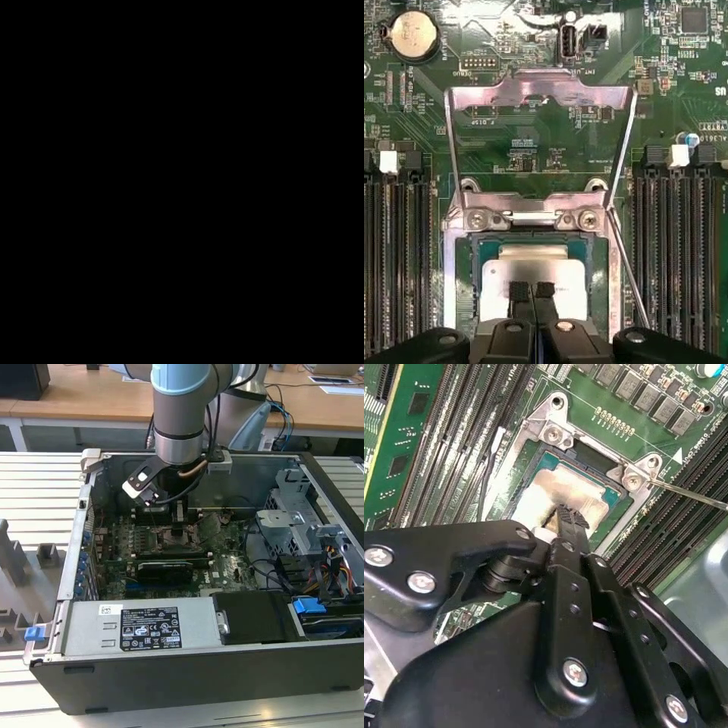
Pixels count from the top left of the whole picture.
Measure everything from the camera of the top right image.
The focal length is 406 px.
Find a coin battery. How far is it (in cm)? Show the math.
Position in the image: (412, 34)
Edge pixels: (395, 16), (434, 55)
Size in pixels = √((434 − 395)² + (55 − 16)²) = 55 px
Real size ≈ 2.3 cm
Distance from the camera = focal length × real size / size in pixels = 406 × 2.3 / 55 = 17.0 cm
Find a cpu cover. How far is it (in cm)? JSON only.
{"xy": [541, 88], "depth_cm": 12.5}
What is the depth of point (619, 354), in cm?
10.3
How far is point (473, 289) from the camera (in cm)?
16.6
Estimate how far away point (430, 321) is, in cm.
17.2
